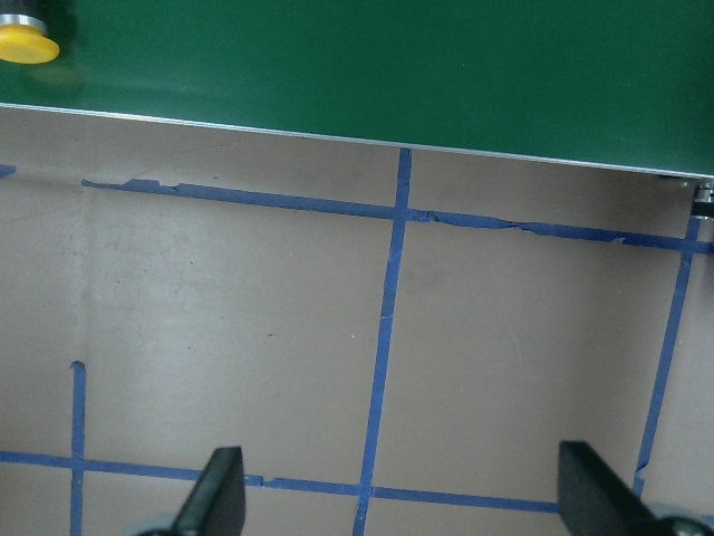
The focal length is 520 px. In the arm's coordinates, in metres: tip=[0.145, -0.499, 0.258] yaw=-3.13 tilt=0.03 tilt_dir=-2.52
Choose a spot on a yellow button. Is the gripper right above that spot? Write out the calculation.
Yellow button: at (23, 44)
Spot straight below the gripper: (367, 312)
Error right in the image ≈ -0.201 m
Error up in the image ≈ 0.180 m
Image right, in the arm's axes = (cos(yaw), sin(yaw)) = (cos(-3.13), sin(-3.13)) = (-1.000, -0.012)
Image up, in the arm's axes = (-sin(yaw), cos(yaw)) = (0.012, -1.000)
Move = error right × image right + error up × image up = -0.201 × (-1.000, -0.012) + 0.180 × (0.012, -1.000) = (0.203, -0.178) m
New position = tip + move = (0.145, -0.499) + (0.203, -0.178) = (0.348, -0.677) m
Distance to move = √(0.203² + (-0.178)²) = 0.270 m
Lined up (within 0.02 m)? 0.270 ≥ 0.02, so no
